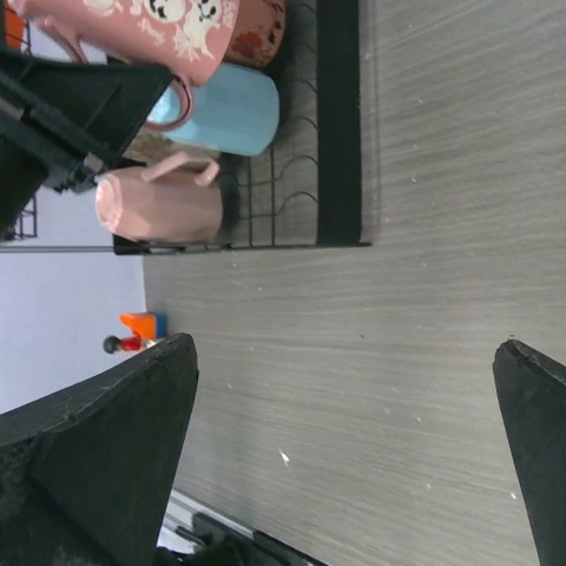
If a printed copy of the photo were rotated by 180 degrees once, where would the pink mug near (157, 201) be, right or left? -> Right
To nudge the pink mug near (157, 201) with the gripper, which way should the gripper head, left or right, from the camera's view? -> Left
